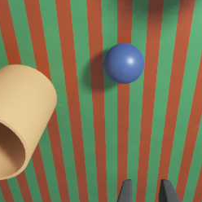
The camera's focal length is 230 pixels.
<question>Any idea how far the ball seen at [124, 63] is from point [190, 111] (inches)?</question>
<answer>4.6 inches</answer>
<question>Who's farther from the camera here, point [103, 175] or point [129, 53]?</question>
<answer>point [103, 175]</answer>
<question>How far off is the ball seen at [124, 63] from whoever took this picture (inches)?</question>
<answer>8.0 inches</answer>
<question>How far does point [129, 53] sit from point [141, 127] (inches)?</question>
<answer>4.5 inches</answer>
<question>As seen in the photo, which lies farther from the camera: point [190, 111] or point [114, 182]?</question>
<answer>point [114, 182]</answer>
